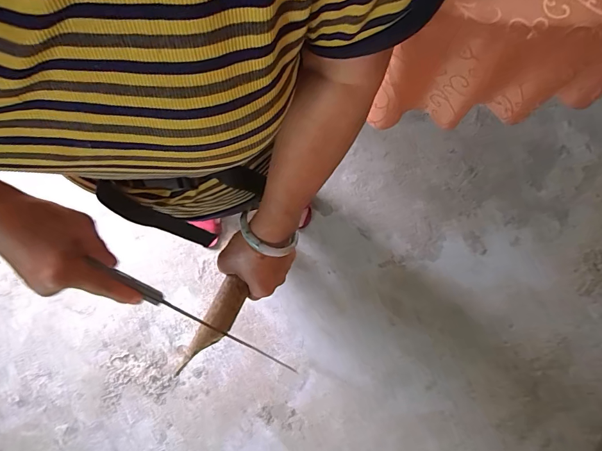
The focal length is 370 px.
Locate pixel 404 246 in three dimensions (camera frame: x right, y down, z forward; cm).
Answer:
(38.2, 7.9, 134.3)

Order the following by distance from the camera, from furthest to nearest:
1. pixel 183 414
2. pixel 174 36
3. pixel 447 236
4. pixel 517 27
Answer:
pixel 447 236, pixel 183 414, pixel 517 27, pixel 174 36

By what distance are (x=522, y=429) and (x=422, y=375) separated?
1.136 feet

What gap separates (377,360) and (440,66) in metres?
0.950

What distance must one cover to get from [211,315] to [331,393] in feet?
3.092

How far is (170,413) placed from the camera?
1.226 m

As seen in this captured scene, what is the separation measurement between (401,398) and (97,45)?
4.283 feet

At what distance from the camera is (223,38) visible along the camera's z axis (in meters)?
0.184

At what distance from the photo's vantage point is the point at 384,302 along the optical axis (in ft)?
4.293

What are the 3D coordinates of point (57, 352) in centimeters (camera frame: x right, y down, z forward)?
(-83.1, 43.2, 124.7)

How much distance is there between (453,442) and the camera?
3.947 feet

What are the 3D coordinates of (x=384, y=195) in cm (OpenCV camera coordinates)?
(31.8, -11.2, 138.1)

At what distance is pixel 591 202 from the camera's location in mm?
1366

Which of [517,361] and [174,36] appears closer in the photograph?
[174,36]

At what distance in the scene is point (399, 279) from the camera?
1.324 metres

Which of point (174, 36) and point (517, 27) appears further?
point (517, 27)

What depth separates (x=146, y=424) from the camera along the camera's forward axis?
4.000 feet

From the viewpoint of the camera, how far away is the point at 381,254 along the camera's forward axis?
1340 mm

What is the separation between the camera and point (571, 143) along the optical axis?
1.411 metres

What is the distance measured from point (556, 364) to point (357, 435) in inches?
28.19

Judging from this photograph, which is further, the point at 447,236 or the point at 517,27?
the point at 447,236

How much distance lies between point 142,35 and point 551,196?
5.157 feet

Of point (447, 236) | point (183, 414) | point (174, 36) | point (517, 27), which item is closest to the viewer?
point (174, 36)
